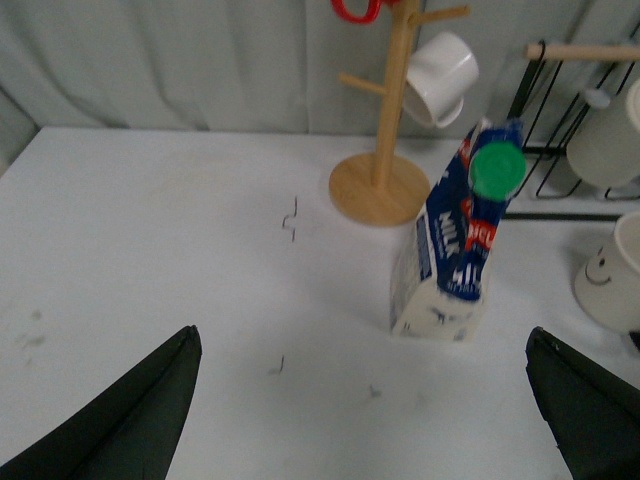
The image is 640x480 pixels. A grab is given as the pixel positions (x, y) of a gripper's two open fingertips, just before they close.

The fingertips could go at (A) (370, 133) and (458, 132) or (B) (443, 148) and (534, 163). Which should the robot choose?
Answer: B

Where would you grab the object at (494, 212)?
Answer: [[439, 169], [539, 194]]

